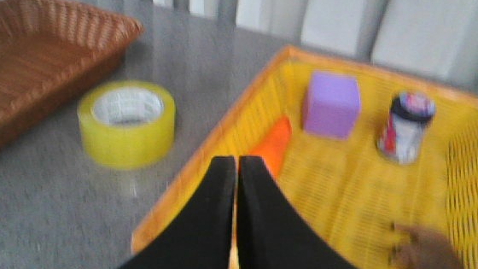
Operator: The purple block near (330, 109): how wide, in cm?
Robot: 7.0
Operator: Camera distance of the tape near (125, 118), in cm?
Robot: 52.8
Operator: For a two-finger grasp, how wide is the tape near (125, 118), in cm?
Robot: 10.3
